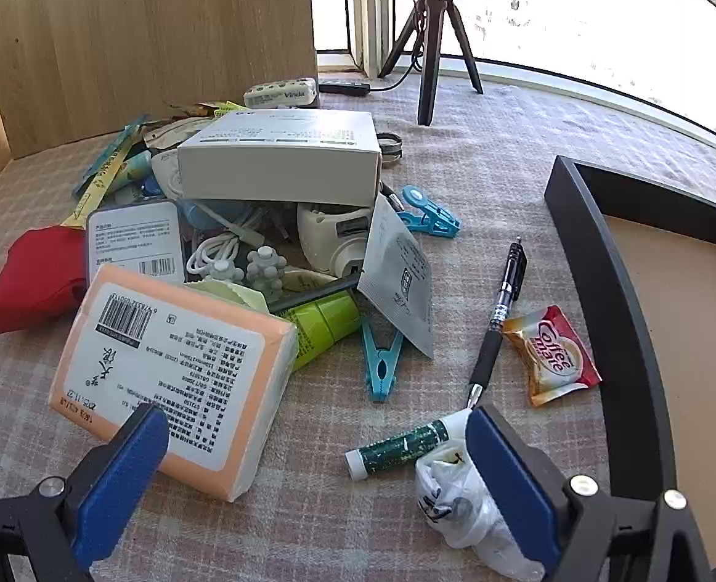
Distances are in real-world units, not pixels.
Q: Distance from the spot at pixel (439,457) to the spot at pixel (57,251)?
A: 295 millimetres.
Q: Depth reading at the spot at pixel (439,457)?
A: 169 millimetres.
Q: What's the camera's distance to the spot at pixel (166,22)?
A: 338 millimetres.
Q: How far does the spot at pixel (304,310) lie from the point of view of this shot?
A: 212 millimetres.
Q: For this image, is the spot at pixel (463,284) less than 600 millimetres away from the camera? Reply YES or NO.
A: YES.
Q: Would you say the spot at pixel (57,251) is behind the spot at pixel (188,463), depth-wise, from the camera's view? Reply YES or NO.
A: YES.
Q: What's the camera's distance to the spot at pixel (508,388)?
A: 209 millimetres.
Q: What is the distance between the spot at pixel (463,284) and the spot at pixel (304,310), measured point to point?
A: 113 millimetres.
